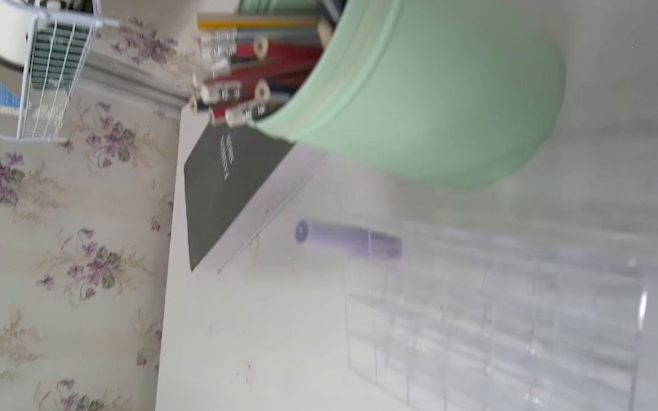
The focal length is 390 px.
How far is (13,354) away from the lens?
0.510m

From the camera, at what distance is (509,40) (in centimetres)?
20.0

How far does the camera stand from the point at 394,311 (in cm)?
29.0

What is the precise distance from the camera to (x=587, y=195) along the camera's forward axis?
22.1 centimetres

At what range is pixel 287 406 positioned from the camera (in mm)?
357

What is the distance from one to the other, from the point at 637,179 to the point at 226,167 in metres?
0.353

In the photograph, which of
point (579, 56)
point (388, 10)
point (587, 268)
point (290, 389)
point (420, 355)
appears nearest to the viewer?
point (388, 10)

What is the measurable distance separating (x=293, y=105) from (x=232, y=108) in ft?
0.109

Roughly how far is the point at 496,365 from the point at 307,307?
0.172m

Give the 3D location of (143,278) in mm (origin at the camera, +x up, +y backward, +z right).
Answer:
(-123, -656, -337)

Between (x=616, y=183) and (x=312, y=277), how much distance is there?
0.225 metres

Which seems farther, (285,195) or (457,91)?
(285,195)

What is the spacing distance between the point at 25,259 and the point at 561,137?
67.8 cm

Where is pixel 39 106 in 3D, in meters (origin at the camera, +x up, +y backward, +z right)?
(0.103, -0.394, -0.324)

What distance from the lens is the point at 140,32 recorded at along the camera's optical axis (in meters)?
0.580

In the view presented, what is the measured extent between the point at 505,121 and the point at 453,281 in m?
0.098

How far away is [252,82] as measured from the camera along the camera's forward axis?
0.598 feet

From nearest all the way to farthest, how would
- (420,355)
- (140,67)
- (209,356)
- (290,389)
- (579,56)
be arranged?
(579,56) → (420,355) → (290,389) → (209,356) → (140,67)

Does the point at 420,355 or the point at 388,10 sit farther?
the point at 420,355

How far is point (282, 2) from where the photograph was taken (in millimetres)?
223

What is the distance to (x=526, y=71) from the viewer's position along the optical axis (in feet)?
0.695

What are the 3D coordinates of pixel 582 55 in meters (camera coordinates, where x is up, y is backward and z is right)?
(0.074, -0.235, 0.133)

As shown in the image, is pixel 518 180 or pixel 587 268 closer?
pixel 587 268
